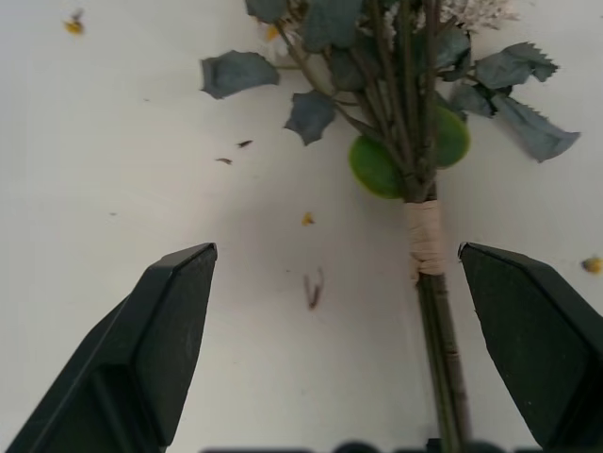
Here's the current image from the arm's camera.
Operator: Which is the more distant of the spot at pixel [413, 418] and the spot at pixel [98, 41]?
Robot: spot at pixel [98, 41]
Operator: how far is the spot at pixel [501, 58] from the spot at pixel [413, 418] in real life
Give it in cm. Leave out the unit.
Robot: 16.8
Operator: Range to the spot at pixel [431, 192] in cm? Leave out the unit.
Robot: 15.5
